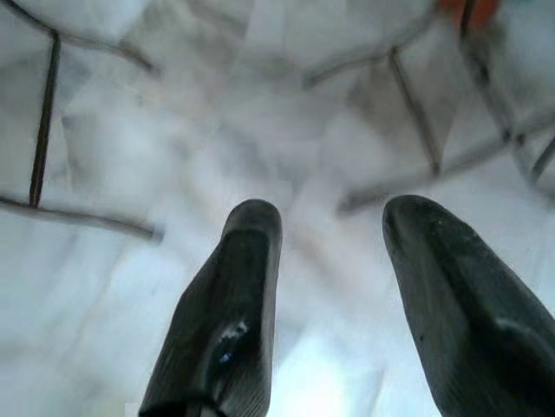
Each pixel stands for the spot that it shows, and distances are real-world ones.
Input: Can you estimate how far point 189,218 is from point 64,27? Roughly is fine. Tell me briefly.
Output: Roughly 61 centimeters.
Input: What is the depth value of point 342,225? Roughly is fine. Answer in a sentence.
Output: I'd estimate 82 centimeters.
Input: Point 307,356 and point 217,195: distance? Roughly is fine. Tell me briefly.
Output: Straight line: 39 centimeters.
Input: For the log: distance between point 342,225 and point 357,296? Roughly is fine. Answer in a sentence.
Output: It comes to 16 centimeters.
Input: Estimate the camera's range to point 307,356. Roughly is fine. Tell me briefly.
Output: Maybe 70 centimeters.
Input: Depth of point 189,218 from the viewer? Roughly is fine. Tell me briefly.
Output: 78 centimeters.
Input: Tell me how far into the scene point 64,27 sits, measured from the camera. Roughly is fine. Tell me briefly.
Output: 90 centimeters, roughly.
